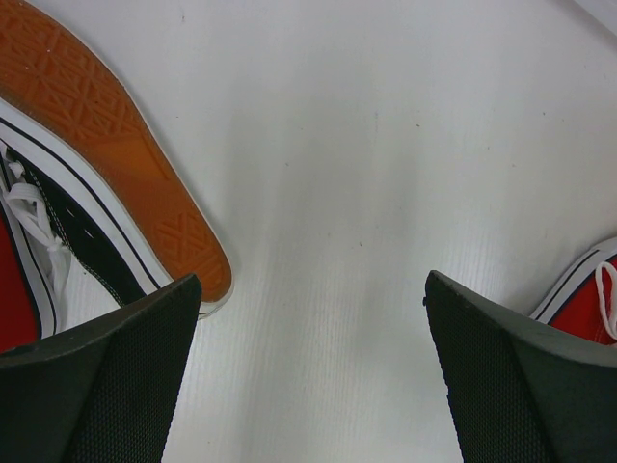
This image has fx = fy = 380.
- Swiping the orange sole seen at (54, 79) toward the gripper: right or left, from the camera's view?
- Right.
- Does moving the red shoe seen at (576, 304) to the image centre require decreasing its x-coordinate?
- Yes.
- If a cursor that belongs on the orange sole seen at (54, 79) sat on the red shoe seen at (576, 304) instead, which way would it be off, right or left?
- Right.
